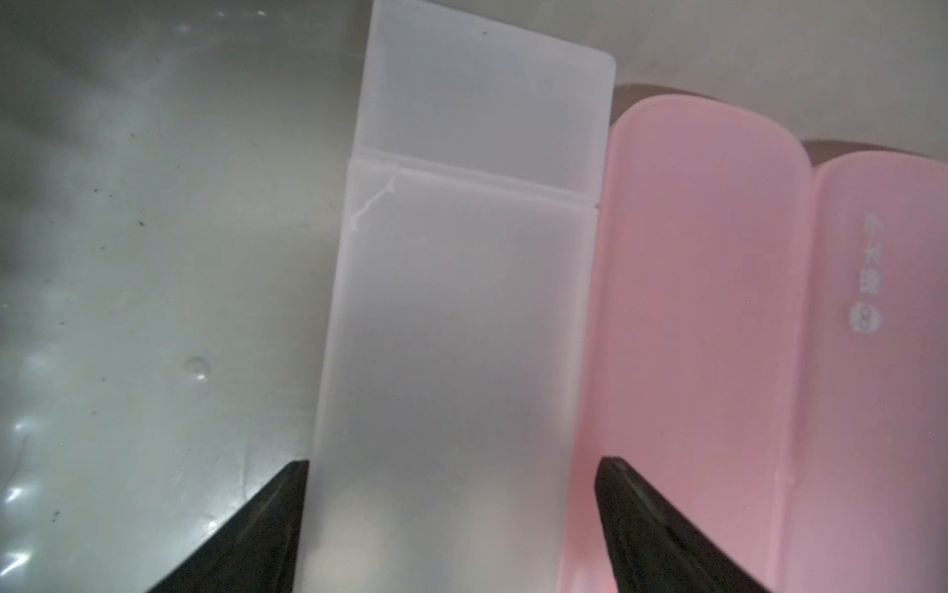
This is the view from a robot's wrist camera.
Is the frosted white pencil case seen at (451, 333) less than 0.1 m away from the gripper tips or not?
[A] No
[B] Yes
B
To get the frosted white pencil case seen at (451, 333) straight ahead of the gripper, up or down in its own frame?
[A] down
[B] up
B
